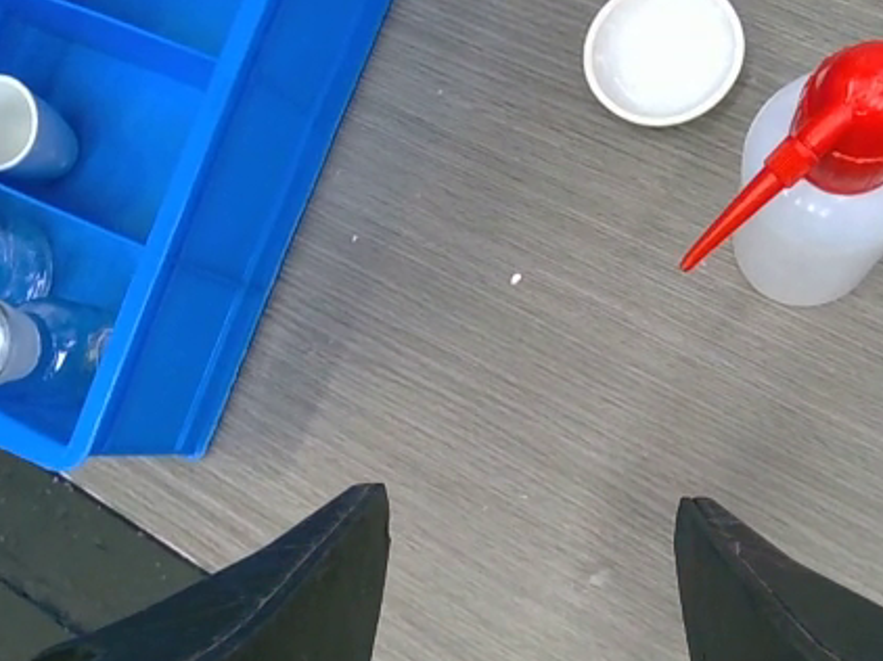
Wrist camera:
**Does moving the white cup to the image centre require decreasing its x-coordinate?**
no

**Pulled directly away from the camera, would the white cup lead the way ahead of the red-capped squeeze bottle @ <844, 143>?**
yes

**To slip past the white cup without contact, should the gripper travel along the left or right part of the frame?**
right

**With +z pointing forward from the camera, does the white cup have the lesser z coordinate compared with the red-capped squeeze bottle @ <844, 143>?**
no

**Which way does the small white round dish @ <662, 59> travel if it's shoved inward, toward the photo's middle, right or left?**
left

